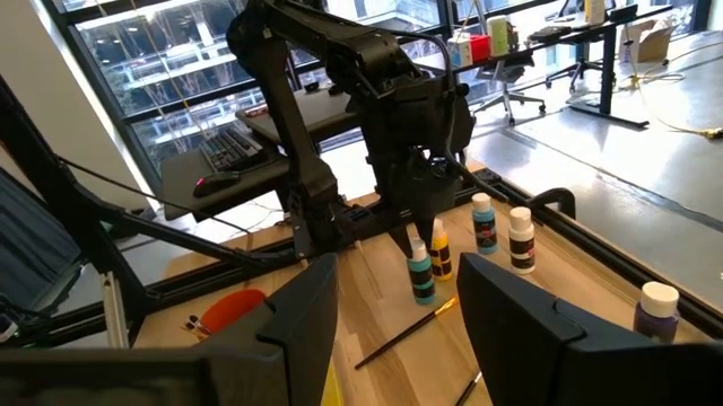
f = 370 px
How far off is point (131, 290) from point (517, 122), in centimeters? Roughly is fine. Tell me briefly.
From point (517, 122) to point (131, 290) it is 336 cm.
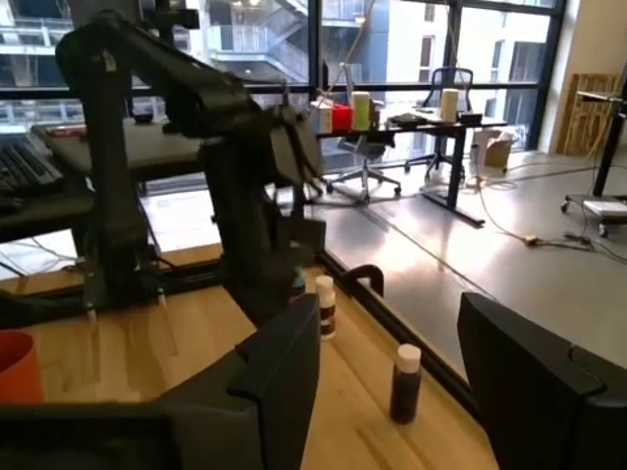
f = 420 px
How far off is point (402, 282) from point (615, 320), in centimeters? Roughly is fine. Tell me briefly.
From point (615, 320) to point (402, 282) it is 115 cm.
